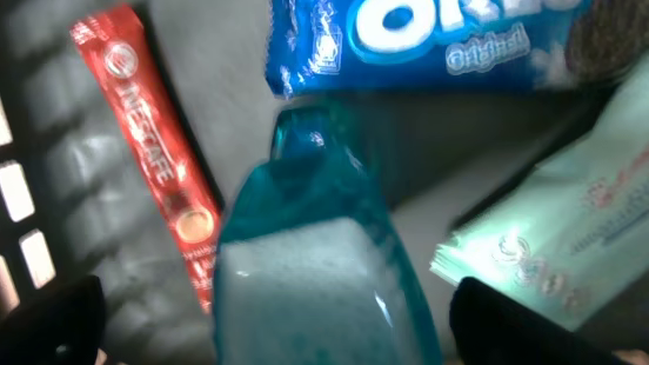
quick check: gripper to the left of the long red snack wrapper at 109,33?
no
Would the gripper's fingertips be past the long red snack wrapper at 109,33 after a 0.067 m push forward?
no
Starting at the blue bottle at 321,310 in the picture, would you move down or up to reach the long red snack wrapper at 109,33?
up
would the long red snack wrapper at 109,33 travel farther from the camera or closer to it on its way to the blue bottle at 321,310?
closer
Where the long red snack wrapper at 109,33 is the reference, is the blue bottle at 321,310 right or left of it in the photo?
right
